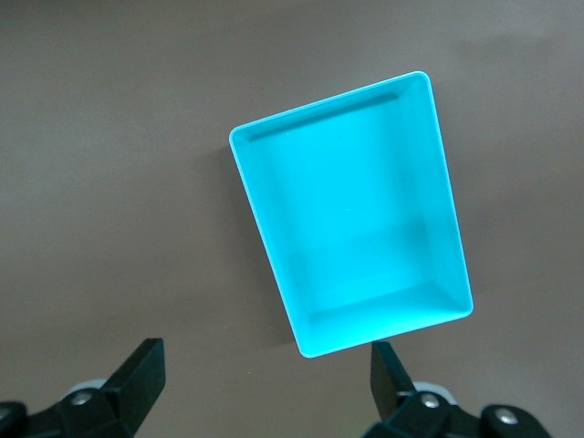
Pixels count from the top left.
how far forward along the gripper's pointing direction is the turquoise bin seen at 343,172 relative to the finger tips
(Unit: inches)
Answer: 14.6 inches
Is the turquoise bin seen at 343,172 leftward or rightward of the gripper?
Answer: right
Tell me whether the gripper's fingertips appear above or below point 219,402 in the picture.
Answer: above
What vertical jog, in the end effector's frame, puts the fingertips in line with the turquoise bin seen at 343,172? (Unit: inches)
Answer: 3.4 inches up
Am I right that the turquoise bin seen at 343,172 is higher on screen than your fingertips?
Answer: yes
